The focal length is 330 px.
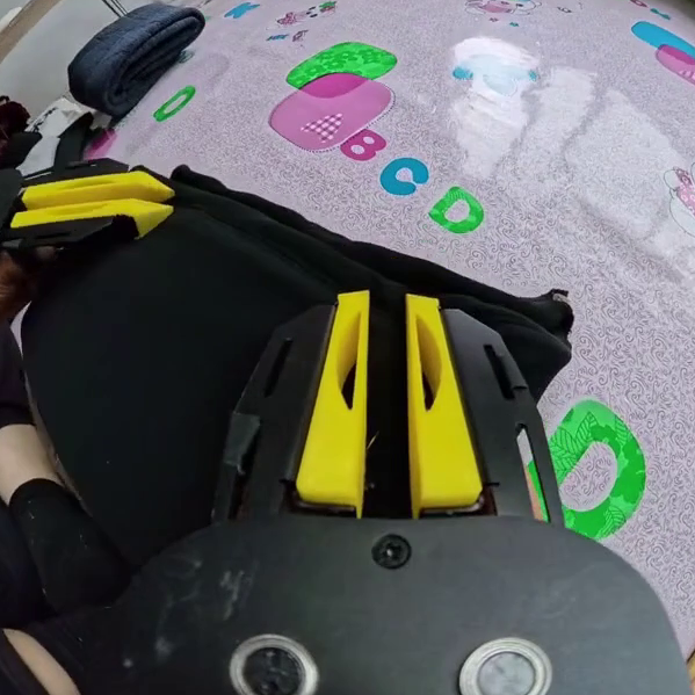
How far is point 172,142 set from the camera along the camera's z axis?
31.68 inches

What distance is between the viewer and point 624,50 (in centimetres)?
47.1

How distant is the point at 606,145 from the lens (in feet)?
1.488

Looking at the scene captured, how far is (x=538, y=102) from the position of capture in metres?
0.516

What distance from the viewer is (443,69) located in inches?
23.93

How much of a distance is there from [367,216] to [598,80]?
2.451 ft

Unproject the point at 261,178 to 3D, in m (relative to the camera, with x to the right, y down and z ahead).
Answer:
(-0.200, -0.363, 0.648)

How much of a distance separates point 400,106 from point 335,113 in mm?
157

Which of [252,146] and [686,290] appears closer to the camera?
[686,290]

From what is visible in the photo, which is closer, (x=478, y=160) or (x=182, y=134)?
(x=478, y=160)

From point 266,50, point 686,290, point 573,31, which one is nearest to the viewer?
point 686,290

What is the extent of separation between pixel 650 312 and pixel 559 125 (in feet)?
1.449

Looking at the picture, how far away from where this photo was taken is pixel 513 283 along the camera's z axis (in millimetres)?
461

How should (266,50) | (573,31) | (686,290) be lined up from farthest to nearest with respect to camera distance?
(266,50) > (573,31) > (686,290)

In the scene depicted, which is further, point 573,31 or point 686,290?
point 573,31

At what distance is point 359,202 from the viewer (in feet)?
1.856

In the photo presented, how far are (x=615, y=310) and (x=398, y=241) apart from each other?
38.5cm

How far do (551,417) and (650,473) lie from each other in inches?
7.85

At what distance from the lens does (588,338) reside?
0.412 m

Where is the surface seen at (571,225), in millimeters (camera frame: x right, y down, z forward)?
(387, -203, 451)

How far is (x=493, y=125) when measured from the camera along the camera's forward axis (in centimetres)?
53.2

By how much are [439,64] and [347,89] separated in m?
0.257

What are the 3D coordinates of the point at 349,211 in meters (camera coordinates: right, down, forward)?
(0.000, -0.247, 0.566)
